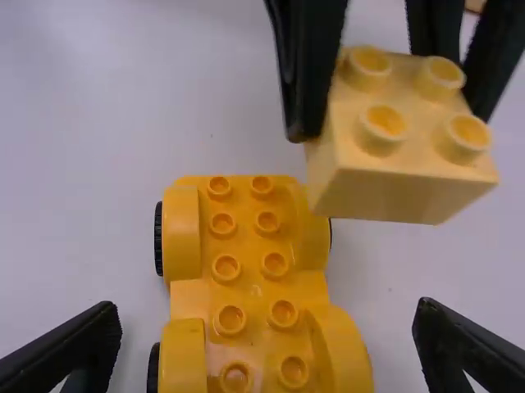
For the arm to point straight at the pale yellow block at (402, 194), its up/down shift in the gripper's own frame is 4.6 cm up.
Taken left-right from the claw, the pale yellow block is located 2.6 cm right.
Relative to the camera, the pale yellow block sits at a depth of 6.3 cm.
